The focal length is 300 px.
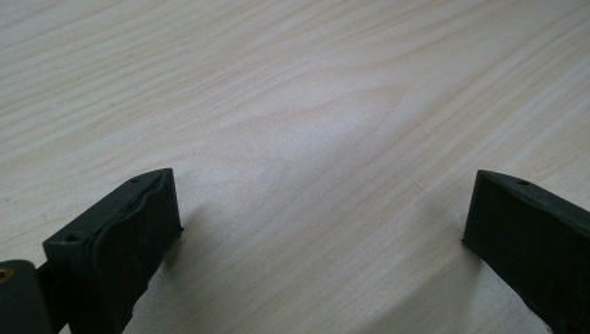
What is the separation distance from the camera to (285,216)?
10.5 cm

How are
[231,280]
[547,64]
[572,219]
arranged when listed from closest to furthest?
1. [572,219]
2. [231,280]
3. [547,64]

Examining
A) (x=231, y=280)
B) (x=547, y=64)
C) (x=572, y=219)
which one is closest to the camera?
(x=572, y=219)

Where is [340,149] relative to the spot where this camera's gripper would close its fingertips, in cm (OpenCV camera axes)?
(0.8, -1.4, 0.3)

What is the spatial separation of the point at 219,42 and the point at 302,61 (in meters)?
0.040

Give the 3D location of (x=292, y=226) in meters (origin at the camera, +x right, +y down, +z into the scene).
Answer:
(-0.001, 0.020, 0.104)

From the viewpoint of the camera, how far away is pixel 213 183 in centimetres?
11.0

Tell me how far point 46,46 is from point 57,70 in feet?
0.055

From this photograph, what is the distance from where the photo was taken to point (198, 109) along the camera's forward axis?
0.123 meters

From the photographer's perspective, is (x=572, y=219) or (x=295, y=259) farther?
(x=295, y=259)

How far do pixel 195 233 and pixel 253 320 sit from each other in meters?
0.034

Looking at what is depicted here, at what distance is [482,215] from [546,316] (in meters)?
0.026

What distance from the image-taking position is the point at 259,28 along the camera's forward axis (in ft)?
0.468

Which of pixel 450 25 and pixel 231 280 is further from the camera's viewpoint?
pixel 450 25

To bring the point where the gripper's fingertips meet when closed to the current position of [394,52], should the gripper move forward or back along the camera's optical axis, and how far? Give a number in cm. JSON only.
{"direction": "forward", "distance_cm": 2.4}

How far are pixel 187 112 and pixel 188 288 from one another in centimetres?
6.8

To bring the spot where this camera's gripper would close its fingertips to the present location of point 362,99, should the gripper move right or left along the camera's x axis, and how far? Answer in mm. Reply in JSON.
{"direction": "right", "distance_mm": 18}

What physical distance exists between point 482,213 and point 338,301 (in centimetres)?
4.9

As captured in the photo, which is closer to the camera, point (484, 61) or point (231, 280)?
point (231, 280)

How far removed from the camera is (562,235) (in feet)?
0.203

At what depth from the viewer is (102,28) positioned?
5.60 inches

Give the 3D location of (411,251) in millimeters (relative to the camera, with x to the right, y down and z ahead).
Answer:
(39, 28, 101)

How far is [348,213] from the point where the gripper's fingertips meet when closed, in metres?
0.015

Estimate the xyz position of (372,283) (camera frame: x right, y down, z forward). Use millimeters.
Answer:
(25, 37, 97)

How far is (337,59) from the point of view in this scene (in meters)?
0.135

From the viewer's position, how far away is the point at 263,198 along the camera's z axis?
10.8 centimetres

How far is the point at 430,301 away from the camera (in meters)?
0.095
